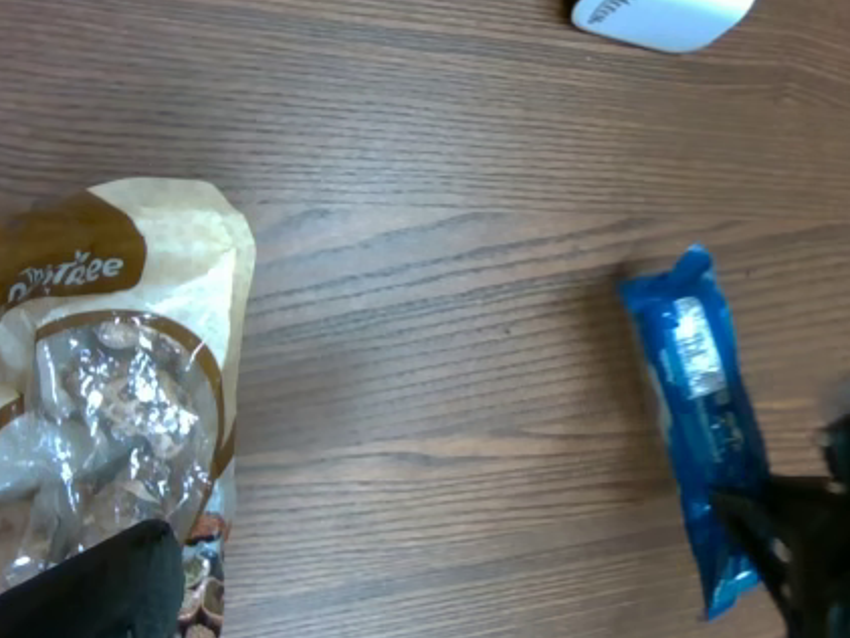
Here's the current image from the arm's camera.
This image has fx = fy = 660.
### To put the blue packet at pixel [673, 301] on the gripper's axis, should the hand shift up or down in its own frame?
down

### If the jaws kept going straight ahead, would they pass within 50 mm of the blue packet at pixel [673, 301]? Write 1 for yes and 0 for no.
0

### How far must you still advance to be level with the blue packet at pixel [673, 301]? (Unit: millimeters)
242 mm

